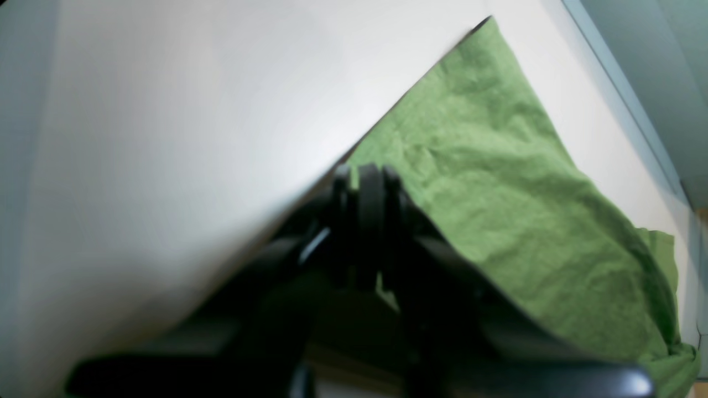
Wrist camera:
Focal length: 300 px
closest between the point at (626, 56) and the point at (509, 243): The point at (509, 243).
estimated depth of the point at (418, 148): 246 mm.
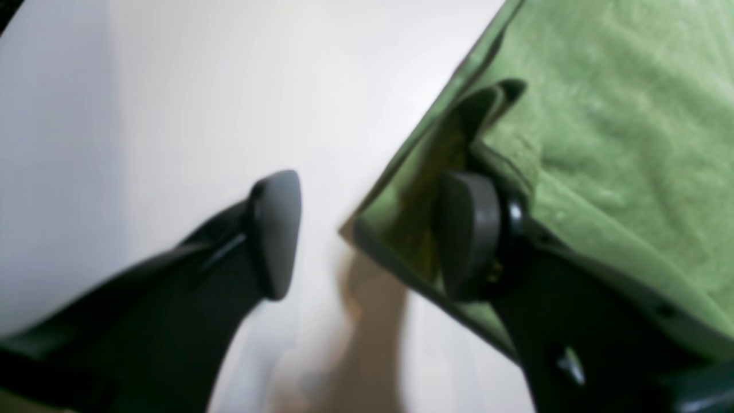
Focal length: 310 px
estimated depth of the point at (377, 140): 134 mm.
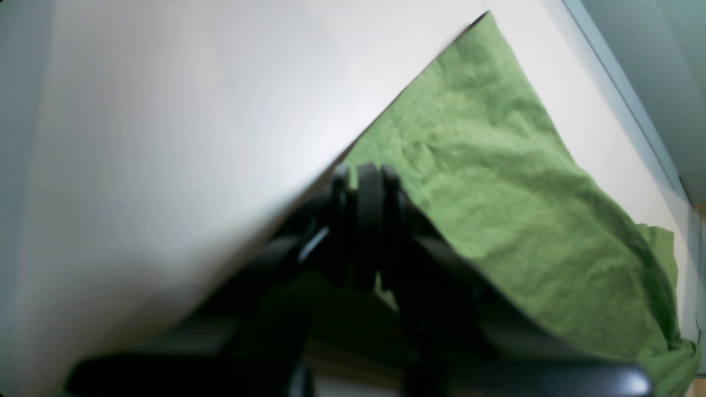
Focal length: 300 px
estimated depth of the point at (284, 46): 214 mm.
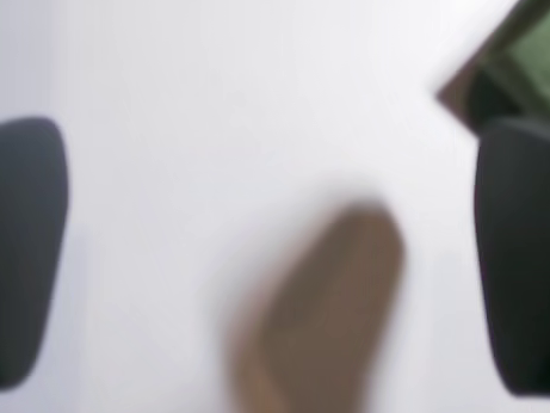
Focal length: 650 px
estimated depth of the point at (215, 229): 141 mm.
